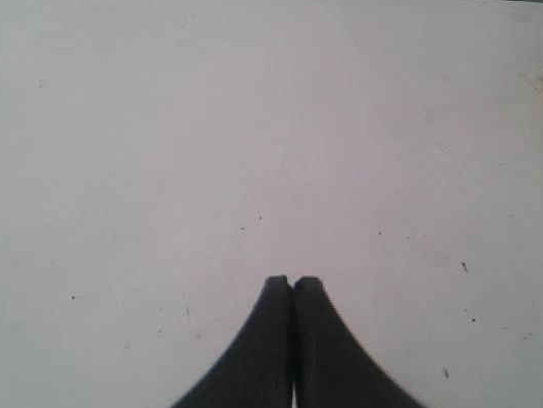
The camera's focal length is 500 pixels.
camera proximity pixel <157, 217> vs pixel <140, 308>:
pixel <140, 308>
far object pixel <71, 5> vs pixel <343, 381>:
pixel <71, 5>
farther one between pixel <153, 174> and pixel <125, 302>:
pixel <153, 174>
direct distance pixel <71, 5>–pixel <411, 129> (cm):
43.5
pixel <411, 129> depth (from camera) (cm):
42.6
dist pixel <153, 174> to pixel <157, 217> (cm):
4.7
